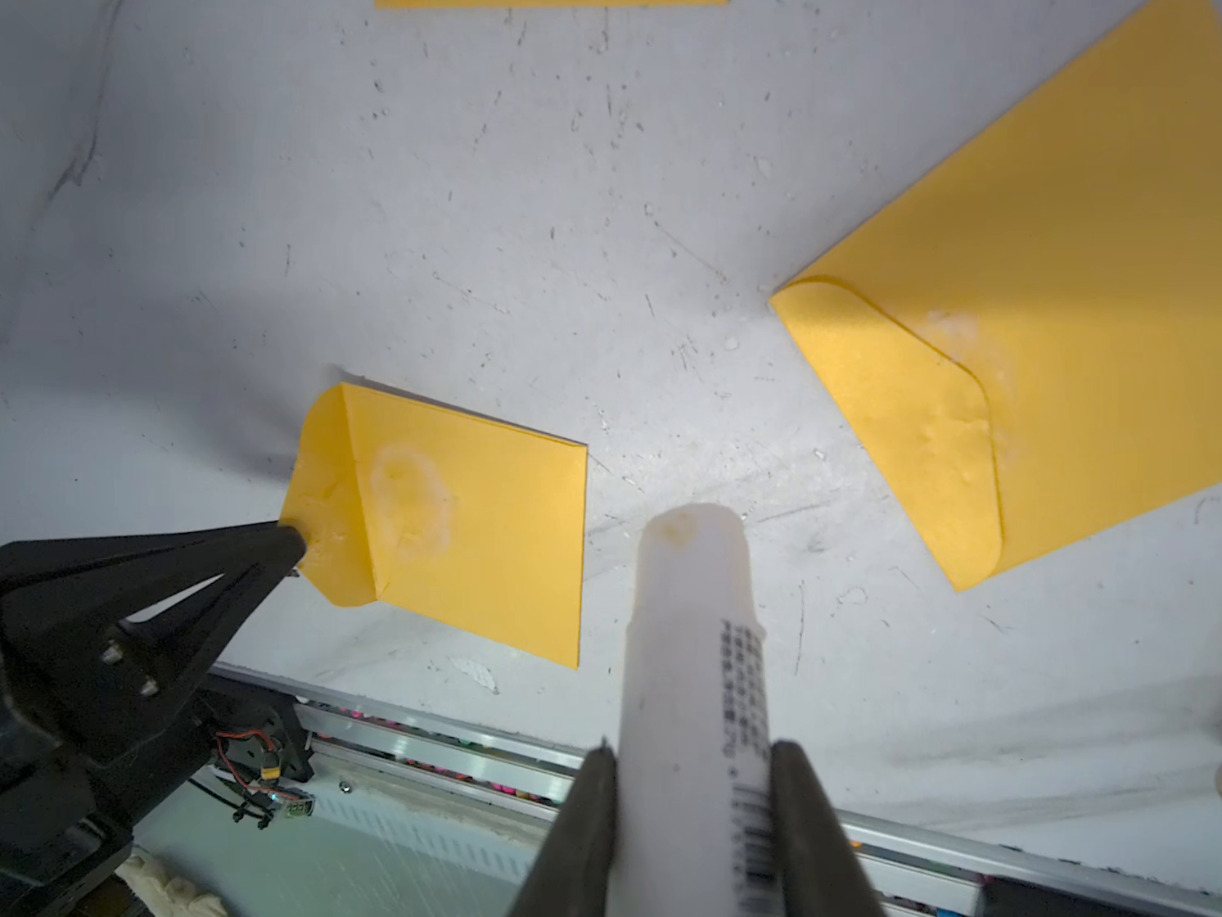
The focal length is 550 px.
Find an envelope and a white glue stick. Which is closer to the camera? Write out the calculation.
Envelope: pixel (1077, 338), depth: about 14.7 cm
White glue stick: pixel (695, 905), depth: about 6.5 cm
Depths: 6.5 < 14.7
Closer: white glue stick
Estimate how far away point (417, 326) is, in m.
0.211
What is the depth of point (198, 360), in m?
0.256
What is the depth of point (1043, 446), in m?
0.160
